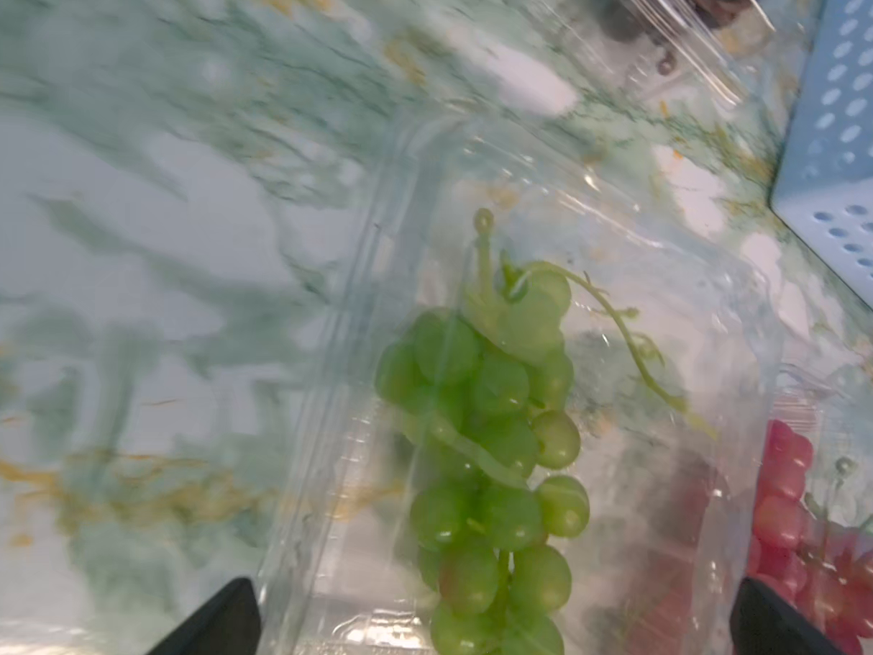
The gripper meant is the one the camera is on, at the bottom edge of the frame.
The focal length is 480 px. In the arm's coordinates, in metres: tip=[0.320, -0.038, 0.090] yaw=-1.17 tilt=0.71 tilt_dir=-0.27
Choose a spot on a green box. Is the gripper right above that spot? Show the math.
Green box: pixel (341, 450)
Spot straight below the gripper: (374, 503)
Gap right in the picture: about -0.011 m
Gap up in the picture: about 0.017 m
Picture right, in the arm's axes = (cos(yaw), sin(yaw)) = (cos(-1.17), sin(-1.17)) = (0.390, -0.921)
Picture up, in the arm's axes = (-sin(yaw), cos(yaw)) = (0.921, 0.390)
Move = gap right * picture right + gap up * picture up = -0.011 * (0.390, -0.921) + 0.017 * (0.921, 0.390) = (0.011, 0.017) m
Target = tip + move = (0.320, -0.038) + (0.011, 0.017) = (0.331, -0.021) m
Distance to move = sqrt(0.011^2 + 0.017^2) = 0.02025 m
Lined up (within 0.02 m)? 0.02025 >= 0.02, so no
